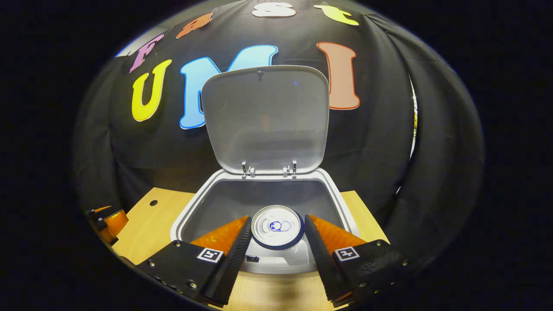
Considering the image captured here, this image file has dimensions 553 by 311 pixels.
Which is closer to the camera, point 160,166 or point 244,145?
point 244,145

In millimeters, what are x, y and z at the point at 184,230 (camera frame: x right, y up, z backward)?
(-108, -84, -131)

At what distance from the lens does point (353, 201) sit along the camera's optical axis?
0.540m

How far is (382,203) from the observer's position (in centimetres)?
58.6

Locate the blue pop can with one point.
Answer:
[277,225]

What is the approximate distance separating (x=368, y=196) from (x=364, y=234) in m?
0.300

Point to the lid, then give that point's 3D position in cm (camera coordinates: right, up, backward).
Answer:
[266,119], at (-1.0, 7.8, -18.3)

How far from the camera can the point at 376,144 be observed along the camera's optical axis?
461 millimetres

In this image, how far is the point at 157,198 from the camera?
0.532 m

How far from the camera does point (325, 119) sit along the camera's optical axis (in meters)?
0.176

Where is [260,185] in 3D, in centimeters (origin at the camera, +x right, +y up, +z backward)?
(-2.3, -3.2, -25.0)

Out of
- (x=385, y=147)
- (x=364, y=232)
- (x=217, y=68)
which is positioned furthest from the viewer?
(x=385, y=147)

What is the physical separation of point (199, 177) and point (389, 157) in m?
0.824

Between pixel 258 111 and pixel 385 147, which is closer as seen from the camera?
pixel 258 111

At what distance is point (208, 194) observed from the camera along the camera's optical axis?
207 mm

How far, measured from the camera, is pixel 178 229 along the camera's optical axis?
0.124 m

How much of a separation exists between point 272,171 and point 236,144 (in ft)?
0.260

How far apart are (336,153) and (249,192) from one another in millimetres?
380

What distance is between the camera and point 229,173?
9.79 inches
